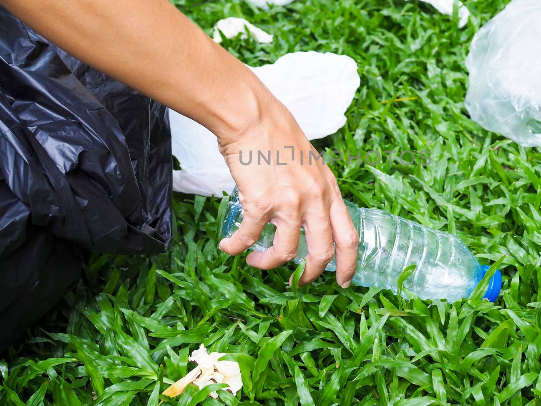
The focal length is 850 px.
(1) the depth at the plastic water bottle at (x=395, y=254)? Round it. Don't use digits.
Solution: Twenty-seven inches.
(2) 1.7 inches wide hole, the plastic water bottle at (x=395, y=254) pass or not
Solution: No.
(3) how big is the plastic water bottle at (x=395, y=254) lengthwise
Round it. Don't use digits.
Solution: Nine inches.
